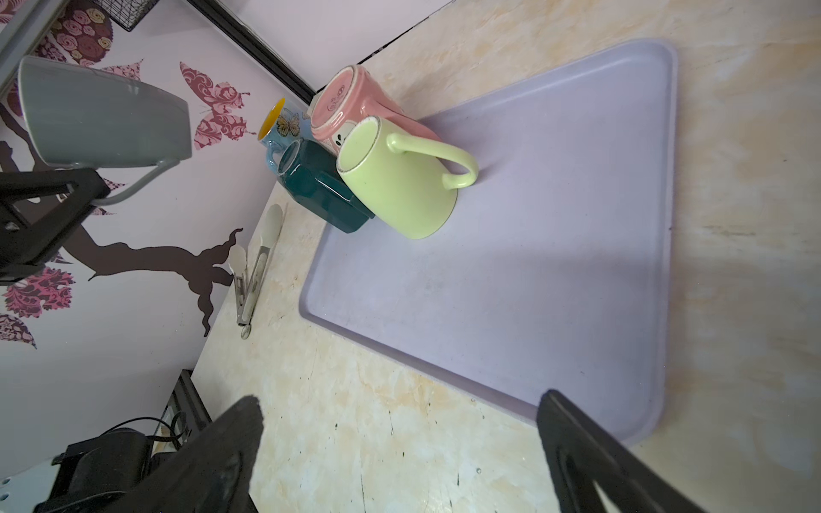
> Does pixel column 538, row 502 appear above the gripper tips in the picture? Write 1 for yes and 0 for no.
0
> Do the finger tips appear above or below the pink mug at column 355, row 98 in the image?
below
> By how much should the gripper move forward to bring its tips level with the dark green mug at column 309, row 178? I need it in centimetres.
26.5
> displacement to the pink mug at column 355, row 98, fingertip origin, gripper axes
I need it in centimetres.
left 4.7, up 8.3, forward 24.8
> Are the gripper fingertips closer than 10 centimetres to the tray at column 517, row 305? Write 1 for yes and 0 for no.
0
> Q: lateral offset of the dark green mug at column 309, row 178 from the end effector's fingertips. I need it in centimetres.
left 10.7
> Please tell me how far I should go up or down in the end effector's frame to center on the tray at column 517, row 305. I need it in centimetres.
down 4.5
